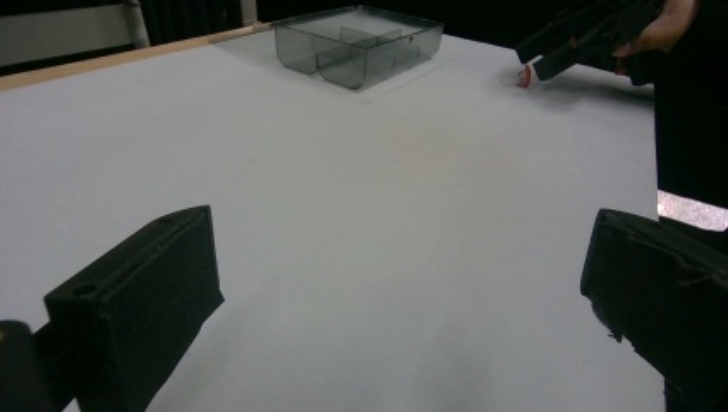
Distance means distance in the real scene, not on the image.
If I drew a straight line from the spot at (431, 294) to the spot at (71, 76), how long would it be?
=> It's about 405 mm.
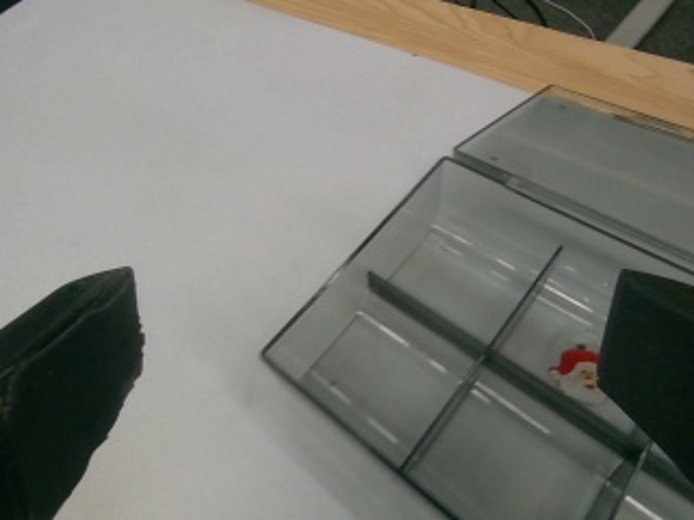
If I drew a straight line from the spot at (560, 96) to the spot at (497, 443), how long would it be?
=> It's about 214 mm.
